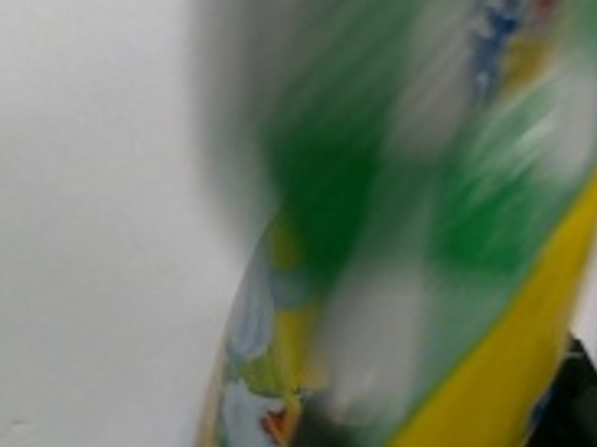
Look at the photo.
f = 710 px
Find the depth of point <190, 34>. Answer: Close to 31.1 centimeters.
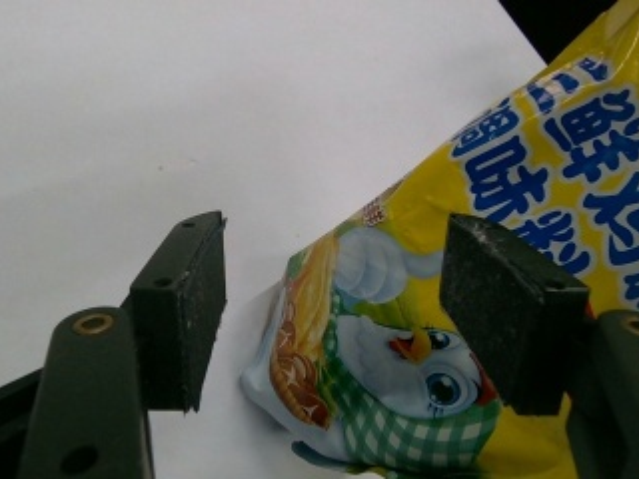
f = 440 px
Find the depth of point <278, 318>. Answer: Close to 18.0 centimeters.
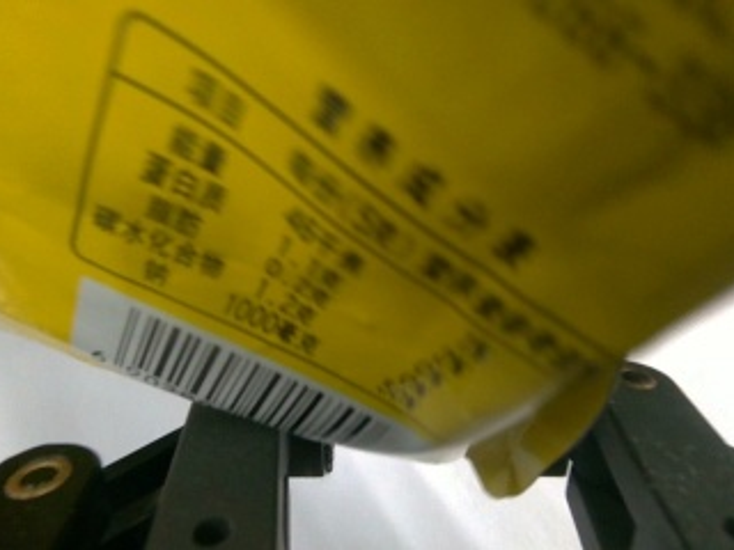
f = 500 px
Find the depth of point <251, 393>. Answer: Close to 6.1 centimeters.
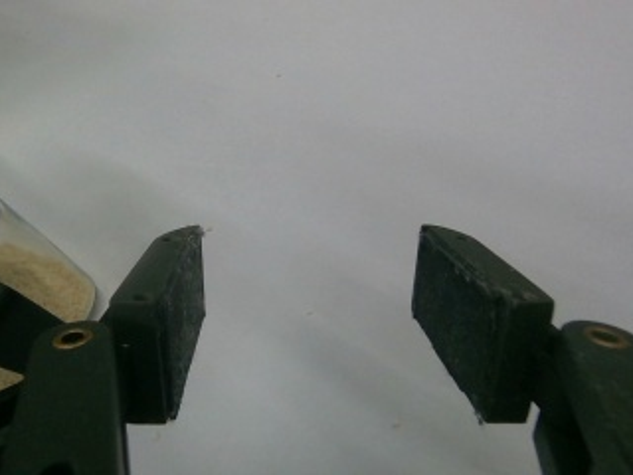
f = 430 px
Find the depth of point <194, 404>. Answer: Close to 15.3 centimeters.
